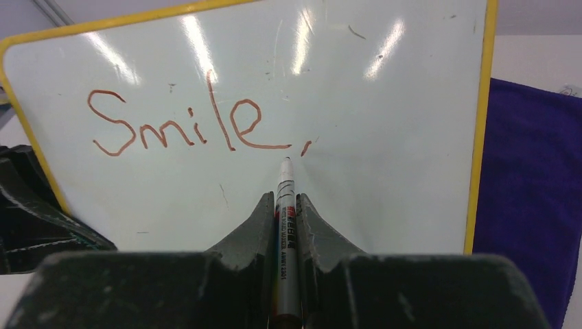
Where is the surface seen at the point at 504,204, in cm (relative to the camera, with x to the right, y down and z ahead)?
(23.0, 4.2, 31.4)

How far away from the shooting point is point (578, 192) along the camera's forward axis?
30.8 centimetres

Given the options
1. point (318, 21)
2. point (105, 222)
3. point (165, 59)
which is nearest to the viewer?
point (318, 21)

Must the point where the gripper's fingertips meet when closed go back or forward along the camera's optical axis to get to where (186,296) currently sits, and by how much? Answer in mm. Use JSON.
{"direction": "back", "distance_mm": 115}

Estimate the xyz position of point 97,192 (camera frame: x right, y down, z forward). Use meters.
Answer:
(-0.167, 0.023, 0.257)

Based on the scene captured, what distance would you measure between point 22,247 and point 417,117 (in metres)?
0.333

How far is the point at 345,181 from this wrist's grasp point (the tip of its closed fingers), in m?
0.085

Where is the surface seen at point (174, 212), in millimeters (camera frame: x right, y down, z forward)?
(-98, 40, 252)

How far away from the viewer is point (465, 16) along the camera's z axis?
7.01 inches

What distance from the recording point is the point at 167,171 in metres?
0.239

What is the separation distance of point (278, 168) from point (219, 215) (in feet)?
0.220

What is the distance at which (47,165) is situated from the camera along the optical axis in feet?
0.825

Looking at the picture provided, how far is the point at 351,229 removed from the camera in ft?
0.775

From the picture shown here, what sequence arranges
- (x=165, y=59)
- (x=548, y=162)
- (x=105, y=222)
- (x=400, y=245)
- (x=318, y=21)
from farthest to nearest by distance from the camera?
(x=548, y=162), (x=105, y=222), (x=400, y=245), (x=165, y=59), (x=318, y=21)

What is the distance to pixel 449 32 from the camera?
0.595ft

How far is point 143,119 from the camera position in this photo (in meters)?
0.226

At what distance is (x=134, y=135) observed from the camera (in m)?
0.232

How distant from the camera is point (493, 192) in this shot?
12.67 inches

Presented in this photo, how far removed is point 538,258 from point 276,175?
268 millimetres

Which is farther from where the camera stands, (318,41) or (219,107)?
(219,107)

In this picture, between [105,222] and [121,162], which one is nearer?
[121,162]

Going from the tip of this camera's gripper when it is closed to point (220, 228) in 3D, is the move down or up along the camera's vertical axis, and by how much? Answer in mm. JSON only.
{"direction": "down", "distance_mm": 36}

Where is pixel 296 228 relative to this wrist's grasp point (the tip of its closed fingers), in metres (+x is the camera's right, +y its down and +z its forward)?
(0.004, 0.008, -0.031)

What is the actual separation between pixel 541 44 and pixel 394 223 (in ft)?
1.407

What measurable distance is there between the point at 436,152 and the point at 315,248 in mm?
167

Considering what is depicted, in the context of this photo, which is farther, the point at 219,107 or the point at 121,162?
the point at 121,162

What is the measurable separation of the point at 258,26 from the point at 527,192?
32.6 centimetres
